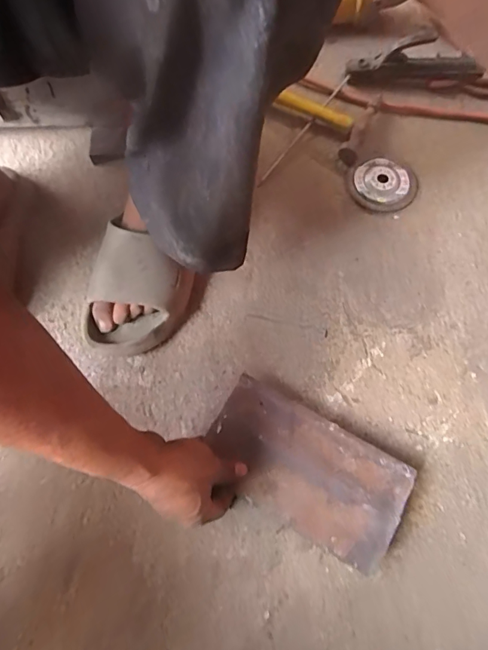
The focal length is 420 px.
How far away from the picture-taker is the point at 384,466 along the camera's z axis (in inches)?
17.63

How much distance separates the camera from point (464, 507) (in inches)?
18.16

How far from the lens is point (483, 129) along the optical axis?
0.612m

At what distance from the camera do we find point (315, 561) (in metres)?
0.447

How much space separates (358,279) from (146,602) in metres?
0.436

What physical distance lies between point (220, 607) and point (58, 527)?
0.191 m

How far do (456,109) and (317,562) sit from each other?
0.634m

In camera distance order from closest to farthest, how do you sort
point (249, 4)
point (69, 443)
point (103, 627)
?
point (249, 4) < point (69, 443) < point (103, 627)

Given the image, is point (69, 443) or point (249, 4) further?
point (69, 443)

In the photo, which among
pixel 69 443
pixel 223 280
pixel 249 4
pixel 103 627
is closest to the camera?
pixel 249 4

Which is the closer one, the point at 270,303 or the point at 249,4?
the point at 249,4

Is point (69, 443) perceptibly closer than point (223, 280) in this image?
Yes

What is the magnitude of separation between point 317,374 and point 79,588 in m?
0.341

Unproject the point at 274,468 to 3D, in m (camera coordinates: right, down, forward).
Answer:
(0.033, 0.152, 0.450)

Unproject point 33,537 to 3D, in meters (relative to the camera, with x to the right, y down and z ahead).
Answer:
(-0.225, 0.227, 0.453)

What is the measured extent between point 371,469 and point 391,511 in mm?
44

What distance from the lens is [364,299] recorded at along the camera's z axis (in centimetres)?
53.5

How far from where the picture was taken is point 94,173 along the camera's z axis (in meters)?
0.594

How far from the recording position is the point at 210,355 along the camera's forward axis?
51.5cm

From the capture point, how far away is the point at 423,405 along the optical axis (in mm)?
495

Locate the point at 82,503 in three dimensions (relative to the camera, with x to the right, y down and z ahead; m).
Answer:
(-0.176, 0.195, 0.462)

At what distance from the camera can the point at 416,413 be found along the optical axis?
49.3 cm

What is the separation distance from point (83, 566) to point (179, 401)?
19.6cm
